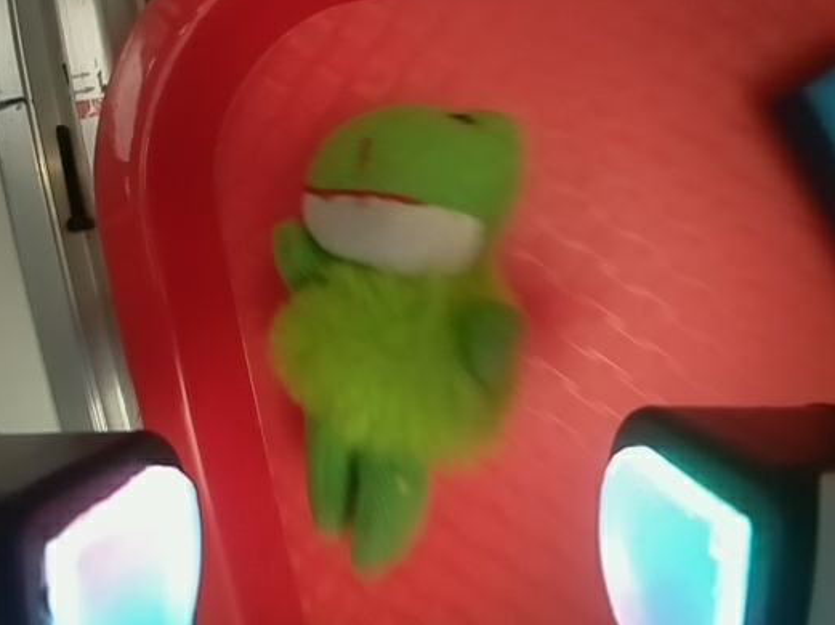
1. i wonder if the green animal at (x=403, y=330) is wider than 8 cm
No.
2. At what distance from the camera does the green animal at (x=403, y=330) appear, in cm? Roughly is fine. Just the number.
8
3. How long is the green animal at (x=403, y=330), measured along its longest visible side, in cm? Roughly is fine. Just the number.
8
